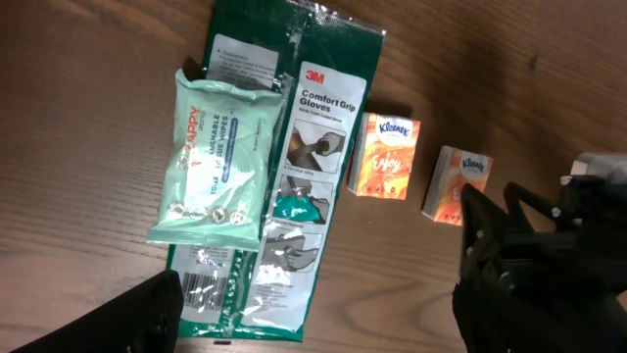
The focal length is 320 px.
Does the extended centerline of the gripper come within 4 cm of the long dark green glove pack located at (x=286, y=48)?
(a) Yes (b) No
(b)
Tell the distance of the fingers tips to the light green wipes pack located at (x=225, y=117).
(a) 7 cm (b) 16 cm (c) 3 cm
(b)
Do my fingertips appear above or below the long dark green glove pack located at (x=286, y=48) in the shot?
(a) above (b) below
(b)
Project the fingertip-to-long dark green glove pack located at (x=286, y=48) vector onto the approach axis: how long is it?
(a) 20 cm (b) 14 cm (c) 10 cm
(a)
